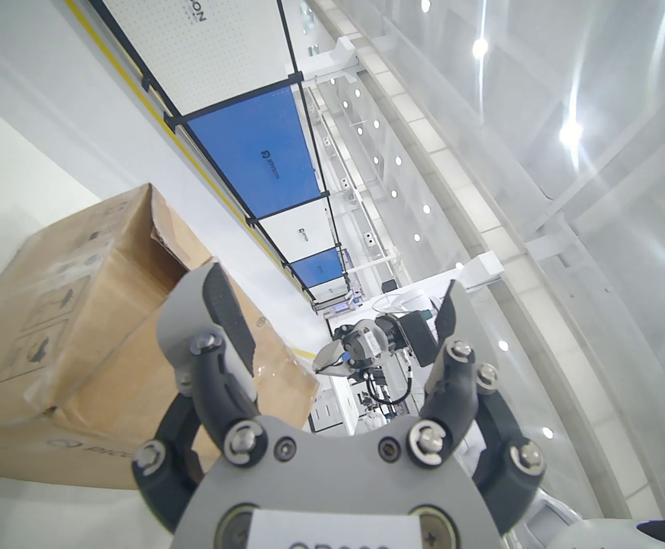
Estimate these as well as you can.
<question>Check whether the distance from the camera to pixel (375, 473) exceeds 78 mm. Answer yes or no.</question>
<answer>no</answer>
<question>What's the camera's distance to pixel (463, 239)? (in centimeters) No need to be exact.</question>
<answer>594 cm</answer>
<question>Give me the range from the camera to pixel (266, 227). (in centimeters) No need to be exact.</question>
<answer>350 cm</answer>
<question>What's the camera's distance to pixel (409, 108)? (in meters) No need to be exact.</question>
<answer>5.96 m</answer>
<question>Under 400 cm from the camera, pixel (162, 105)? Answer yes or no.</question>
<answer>yes</answer>
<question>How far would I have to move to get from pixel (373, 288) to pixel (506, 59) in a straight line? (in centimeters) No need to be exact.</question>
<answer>520 cm</answer>
